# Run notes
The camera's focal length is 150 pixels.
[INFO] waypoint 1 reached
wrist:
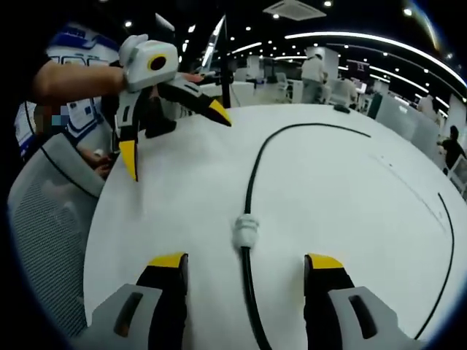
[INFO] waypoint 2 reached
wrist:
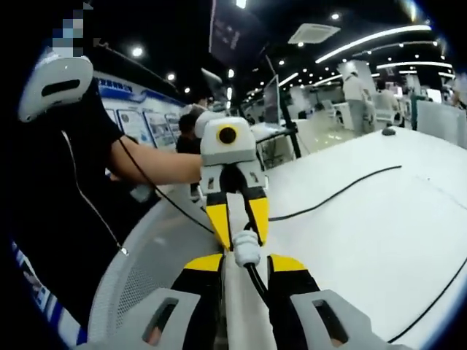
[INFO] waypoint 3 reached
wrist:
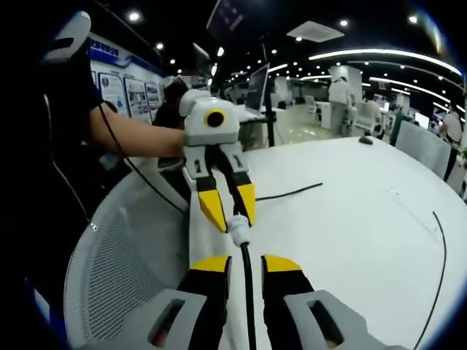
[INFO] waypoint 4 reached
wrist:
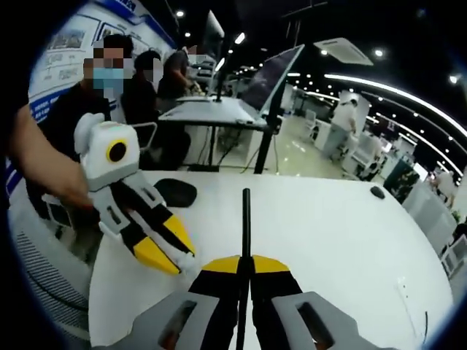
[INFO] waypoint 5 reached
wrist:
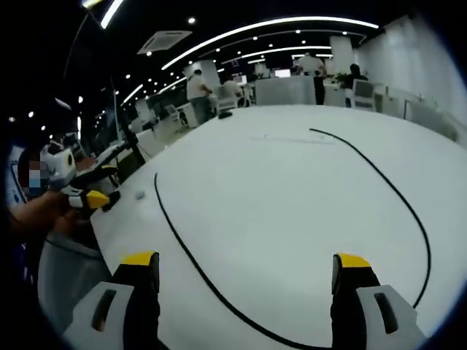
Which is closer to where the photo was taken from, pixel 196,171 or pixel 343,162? pixel 343,162
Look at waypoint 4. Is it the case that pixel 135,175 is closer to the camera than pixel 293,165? yes
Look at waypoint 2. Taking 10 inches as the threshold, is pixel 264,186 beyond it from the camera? no
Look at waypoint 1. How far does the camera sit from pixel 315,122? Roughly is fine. Looks like 17 inches.
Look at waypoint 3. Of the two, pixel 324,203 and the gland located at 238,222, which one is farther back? Pixel 324,203 is farther.
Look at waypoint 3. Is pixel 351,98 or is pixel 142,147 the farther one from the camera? My answer is pixel 351,98.
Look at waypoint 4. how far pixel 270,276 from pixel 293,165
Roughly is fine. 115 inches
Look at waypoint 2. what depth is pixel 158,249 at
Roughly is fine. Estimated at 9 inches.
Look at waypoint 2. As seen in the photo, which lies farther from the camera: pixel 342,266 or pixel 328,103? I'd go with pixel 328,103.
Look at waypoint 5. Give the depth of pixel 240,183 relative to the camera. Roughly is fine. 14 inches, roughly.
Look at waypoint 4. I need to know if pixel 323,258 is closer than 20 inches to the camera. yes
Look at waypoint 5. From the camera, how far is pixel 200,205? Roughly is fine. Pixel 200,205 sits about 12 inches away.
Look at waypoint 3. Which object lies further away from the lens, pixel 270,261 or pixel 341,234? Pixel 341,234 is further away.
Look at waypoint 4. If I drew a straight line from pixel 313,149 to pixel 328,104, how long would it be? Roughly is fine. About 89 inches.
